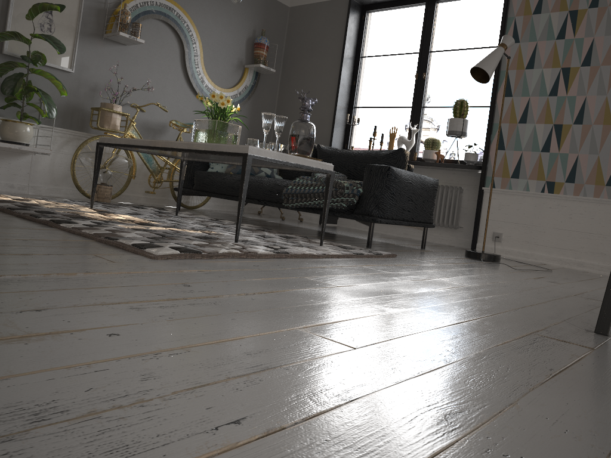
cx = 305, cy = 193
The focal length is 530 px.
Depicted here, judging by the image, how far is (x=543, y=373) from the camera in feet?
3.56

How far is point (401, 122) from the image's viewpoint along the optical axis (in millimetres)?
40882

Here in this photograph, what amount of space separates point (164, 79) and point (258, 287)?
4194 mm

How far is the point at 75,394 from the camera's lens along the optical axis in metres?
0.69

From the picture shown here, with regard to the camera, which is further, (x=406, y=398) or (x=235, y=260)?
(x=235, y=260)

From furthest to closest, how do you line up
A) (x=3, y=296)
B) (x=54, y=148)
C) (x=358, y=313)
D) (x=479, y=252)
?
(x=54, y=148) → (x=479, y=252) → (x=358, y=313) → (x=3, y=296)

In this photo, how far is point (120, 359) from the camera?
835 millimetres

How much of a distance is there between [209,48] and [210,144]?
128 inches

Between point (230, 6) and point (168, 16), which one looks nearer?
point (168, 16)

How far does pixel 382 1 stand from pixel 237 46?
67.2 inches

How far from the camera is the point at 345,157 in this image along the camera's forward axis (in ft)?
14.7

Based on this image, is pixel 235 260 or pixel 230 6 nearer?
pixel 235 260

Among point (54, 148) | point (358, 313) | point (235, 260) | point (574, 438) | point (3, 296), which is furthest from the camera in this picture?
point (54, 148)

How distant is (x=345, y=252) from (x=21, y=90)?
310cm

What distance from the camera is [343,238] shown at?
4282 mm

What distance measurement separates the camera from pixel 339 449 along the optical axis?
63 centimetres

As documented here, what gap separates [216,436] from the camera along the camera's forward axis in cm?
62

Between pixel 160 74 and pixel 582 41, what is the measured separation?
3877mm

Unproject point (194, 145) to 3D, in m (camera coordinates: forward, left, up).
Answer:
(2.88, 0.60, 0.26)

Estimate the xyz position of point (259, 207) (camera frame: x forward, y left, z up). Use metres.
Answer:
(6.56, 0.57, -0.18)

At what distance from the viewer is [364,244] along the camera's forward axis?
3887 mm

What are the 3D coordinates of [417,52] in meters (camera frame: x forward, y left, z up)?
(5.66, -1.21, 1.50)

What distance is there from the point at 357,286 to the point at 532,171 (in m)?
3.27
